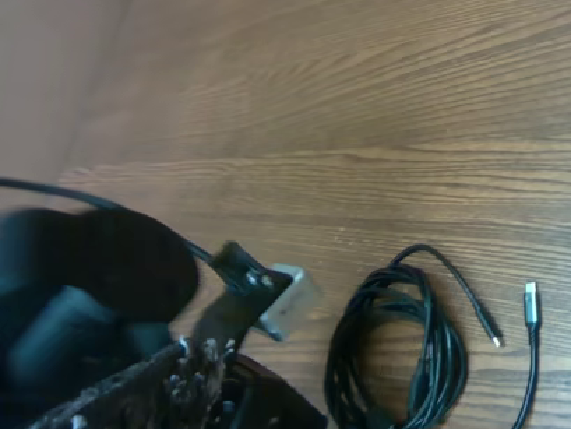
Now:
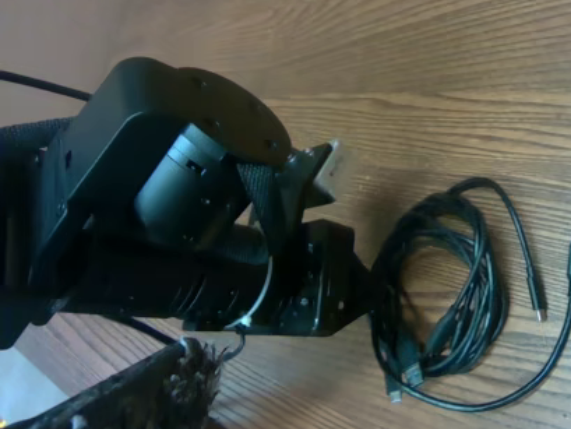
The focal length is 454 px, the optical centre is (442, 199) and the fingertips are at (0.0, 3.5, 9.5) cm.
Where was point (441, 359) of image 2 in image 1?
[411, 419]
